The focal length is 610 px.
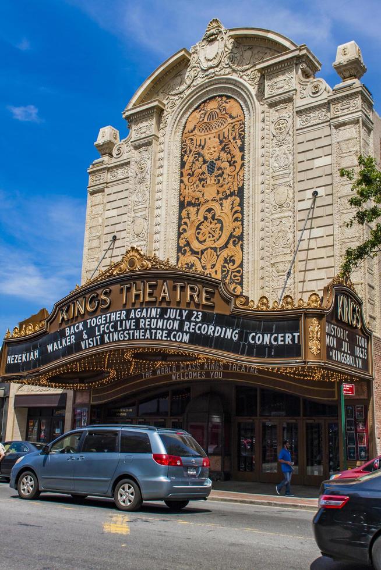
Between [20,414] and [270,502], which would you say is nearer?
[270,502]

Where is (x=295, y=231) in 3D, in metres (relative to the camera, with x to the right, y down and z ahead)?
(3.90, -2.00, 22.47)

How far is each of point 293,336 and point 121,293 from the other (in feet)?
19.3

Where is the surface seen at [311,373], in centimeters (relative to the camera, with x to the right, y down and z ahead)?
(361, 262, 1800)

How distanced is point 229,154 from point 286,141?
2529mm

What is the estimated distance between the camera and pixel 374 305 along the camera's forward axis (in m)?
20.8

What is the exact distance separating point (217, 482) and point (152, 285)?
7.79 metres

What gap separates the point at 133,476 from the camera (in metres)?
12.3

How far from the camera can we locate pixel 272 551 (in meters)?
8.48

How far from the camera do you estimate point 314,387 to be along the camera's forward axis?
783 inches

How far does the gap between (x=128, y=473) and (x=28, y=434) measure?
1943cm

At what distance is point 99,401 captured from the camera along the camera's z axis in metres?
26.2

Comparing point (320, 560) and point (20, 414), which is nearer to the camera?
point (320, 560)

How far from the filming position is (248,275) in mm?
23141

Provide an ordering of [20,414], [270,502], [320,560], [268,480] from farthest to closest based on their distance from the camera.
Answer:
[20,414] → [268,480] → [270,502] → [320,560]

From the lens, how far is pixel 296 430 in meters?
21.4

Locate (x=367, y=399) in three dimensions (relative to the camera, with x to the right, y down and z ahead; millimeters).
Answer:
(5645, 3655, 19344)

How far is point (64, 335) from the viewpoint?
2086cm

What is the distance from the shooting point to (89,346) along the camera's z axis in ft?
64.8

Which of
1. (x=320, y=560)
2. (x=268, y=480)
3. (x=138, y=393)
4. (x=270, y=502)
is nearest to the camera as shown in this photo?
(x=320, y=560)

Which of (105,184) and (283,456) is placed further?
(105,184)

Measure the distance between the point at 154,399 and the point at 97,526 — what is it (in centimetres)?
1532

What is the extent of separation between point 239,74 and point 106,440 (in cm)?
1810
